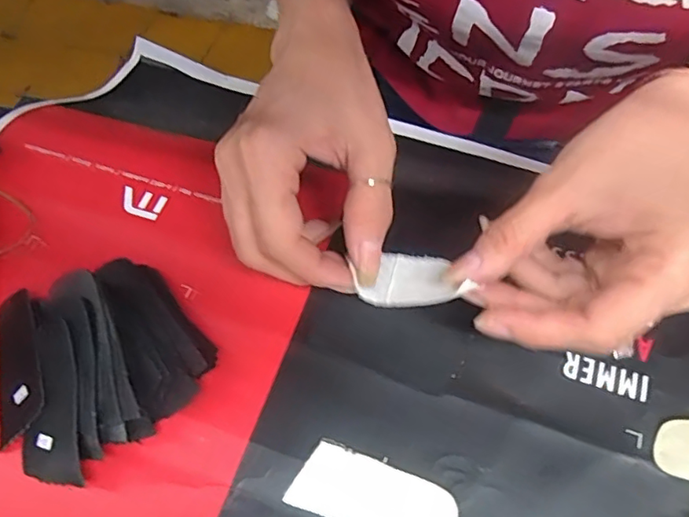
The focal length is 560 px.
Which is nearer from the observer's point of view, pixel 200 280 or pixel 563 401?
pixel 563 401

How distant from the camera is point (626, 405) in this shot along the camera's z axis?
10.02 inches

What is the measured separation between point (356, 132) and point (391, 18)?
170 millimetres

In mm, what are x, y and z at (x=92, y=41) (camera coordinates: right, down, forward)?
(-748, -641, 1611)

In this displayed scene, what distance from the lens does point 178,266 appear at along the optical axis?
0.956 feet

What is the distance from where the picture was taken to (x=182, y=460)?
243 mm

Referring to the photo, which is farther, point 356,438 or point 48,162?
point 48,162

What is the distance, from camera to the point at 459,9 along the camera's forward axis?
295 millimetres

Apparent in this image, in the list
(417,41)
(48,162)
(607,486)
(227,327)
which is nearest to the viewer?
(607,486)

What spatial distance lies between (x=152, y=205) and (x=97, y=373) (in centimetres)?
10.6

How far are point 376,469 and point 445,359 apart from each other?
0.195 feet

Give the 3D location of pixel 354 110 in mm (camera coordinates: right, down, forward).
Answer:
(4, -65, 245)

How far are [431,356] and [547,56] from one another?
0.576 ft

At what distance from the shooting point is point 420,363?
10.36 inches

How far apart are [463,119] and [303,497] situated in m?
0.294

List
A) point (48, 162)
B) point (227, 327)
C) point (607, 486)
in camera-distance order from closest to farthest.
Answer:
1. point (607, 486)
2. point (227, 327)
3. point (48, 162)

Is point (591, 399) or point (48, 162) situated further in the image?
point (48, 162)

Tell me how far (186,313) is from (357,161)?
0.377ft

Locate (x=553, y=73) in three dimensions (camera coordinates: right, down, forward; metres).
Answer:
(0.119, -0.106, 0.325)

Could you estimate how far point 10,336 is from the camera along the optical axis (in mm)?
268

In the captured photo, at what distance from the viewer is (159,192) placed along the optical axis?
31.3cm

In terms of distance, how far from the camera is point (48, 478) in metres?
0.235

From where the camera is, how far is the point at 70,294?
258 mm
